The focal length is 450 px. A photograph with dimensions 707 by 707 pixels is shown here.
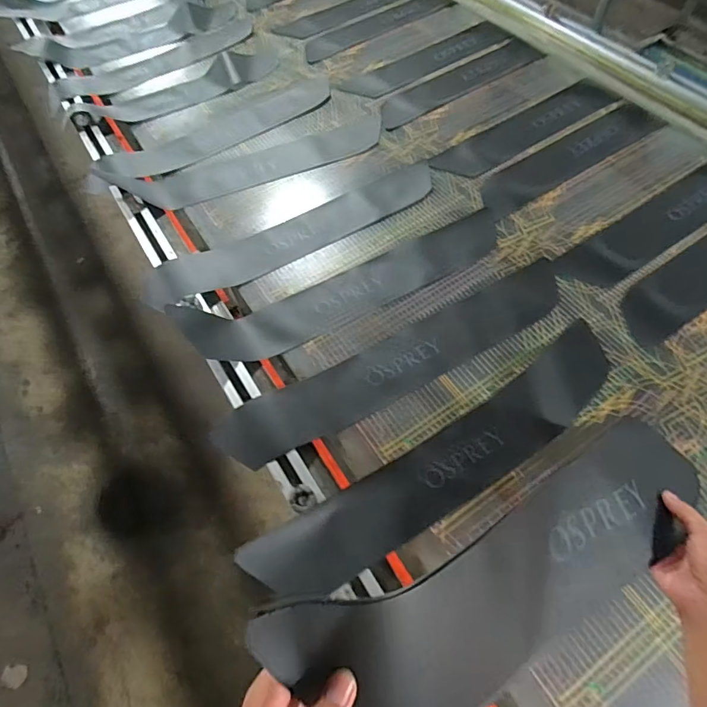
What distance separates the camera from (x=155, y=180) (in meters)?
1.08

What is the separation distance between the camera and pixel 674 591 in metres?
0.43

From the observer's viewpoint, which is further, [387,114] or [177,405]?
[177,405]

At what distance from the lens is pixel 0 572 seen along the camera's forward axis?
1287mm

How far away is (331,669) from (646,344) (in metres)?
0.78

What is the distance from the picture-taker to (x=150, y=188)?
1065 mm

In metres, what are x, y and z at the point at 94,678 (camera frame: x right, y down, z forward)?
(-0.674, 0.846, 1.176)

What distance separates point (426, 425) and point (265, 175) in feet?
2.41

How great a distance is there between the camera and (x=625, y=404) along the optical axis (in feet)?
2.44

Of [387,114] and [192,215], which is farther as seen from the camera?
[387,114]

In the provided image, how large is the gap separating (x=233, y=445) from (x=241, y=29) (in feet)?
4.58

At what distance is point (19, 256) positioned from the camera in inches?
80.15

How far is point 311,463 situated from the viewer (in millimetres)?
714

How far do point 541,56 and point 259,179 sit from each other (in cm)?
91.5

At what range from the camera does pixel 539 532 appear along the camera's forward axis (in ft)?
1.34

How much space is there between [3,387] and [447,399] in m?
1.73

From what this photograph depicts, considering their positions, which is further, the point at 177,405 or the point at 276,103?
the point at 177,405

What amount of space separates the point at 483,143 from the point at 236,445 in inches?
35.88

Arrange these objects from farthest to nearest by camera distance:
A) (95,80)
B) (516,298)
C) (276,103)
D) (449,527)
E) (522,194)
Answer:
(95,80)
(276,103)
(522,194)
(516,298)
(449,527)

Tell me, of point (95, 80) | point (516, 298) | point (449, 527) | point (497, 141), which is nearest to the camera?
point (449, 527)

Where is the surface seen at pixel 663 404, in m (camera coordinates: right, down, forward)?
(0.510, 0.084, 0.743)

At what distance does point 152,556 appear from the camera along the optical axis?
1.37 metres

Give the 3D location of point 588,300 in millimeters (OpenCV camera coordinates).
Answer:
(441, -100, 847)
